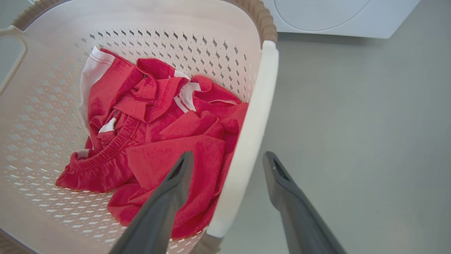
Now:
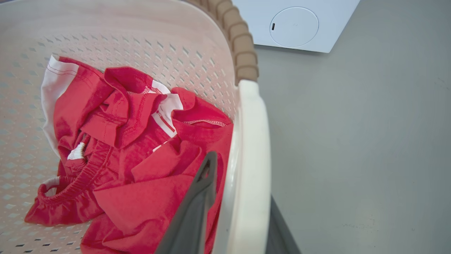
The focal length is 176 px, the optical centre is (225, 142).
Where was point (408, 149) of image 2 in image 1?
out of view
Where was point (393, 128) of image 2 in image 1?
out of view
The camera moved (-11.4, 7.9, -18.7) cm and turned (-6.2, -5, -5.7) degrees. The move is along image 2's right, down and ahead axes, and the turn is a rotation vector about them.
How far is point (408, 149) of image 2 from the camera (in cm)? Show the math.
Same point in image 1: out of view, so can't triangulate
Depth ≈ 24.3 cm
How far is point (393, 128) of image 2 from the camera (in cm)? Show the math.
Same point in image 1: out of view, so can't triangulate
Depth ≈ 24.2 cm
